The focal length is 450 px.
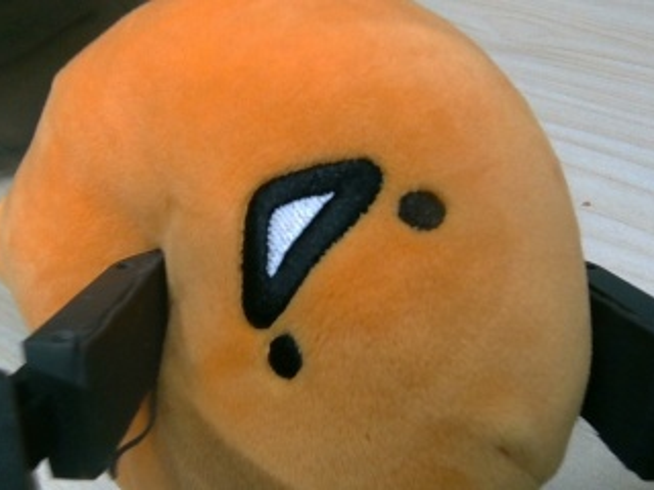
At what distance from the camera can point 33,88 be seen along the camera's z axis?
0.561 ft

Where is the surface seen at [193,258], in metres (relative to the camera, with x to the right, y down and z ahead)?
(-0.023, 0.002, 0.075)

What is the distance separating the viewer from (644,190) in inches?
6.57

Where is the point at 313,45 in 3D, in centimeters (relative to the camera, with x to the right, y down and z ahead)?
(-0.2, -2.9, 6.5)

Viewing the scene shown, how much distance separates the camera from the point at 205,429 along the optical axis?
75 mm

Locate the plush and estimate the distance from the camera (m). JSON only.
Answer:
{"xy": [368, 123], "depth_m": 0.064}

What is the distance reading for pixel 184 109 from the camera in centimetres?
7.2

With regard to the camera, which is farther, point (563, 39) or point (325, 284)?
point (563, 39)

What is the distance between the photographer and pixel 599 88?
0.19 metres

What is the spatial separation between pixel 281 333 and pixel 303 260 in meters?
0.01

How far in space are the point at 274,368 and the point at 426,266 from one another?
2.8 cm

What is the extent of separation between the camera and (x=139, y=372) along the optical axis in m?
0.07

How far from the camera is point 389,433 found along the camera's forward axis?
2.50 inches

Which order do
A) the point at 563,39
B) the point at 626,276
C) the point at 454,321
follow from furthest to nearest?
1. the point at 563,39
2. the point at 626,276
3. the point at 454,321

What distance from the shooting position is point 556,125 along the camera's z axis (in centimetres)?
18.3

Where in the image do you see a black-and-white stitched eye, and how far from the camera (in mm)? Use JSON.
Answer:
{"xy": [303, 231], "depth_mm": 67}

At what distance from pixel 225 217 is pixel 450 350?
0.04 meters

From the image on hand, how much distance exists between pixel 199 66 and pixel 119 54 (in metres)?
0.02

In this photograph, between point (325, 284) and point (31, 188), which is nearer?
point (325, 284)
